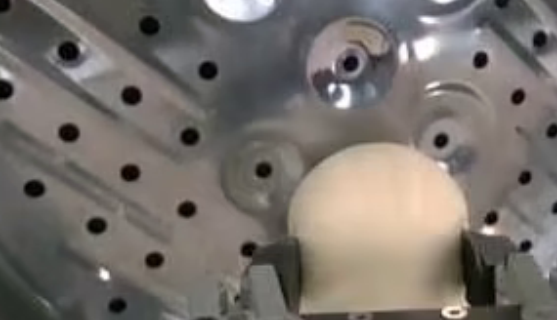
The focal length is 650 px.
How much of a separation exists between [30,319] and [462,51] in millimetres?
179

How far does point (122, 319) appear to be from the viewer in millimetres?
252

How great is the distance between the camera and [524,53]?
0.807ft

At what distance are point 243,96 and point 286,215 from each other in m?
0.05

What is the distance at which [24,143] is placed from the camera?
0.736ft

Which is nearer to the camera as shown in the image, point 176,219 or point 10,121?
point 10,121

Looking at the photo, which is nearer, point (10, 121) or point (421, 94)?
point (10, 121)

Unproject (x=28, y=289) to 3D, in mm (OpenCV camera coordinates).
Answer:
(-84, 44, 236)

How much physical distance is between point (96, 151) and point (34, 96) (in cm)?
2.7

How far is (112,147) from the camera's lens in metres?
0.23

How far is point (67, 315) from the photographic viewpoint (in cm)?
24.4

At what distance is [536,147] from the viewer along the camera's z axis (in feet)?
0.86

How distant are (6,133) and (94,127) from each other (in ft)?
0.09

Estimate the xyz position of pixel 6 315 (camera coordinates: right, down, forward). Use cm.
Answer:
(-8.6, 4.9, 22.4)

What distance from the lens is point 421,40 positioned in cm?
23.7

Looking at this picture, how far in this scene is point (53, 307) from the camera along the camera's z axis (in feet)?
0.79

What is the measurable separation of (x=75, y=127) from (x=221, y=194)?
5.6 centimetres

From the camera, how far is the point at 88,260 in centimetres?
24.3

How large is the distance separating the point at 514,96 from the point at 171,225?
145 mm

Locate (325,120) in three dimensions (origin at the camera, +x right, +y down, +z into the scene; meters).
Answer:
(0.018, -0.015, 0.242)
